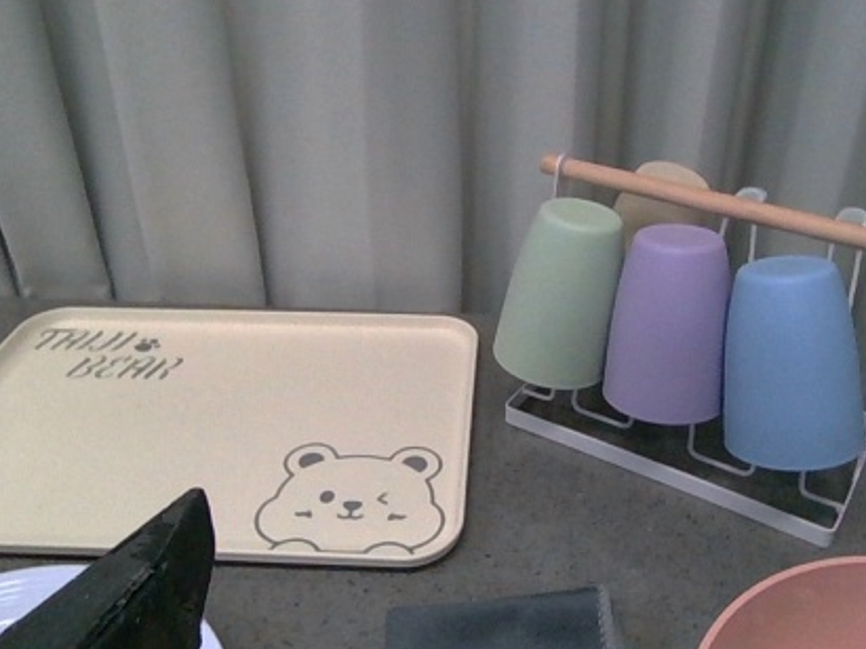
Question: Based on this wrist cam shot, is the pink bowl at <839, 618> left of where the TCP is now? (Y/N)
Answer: N

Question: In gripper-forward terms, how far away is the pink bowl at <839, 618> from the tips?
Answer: 177 mm

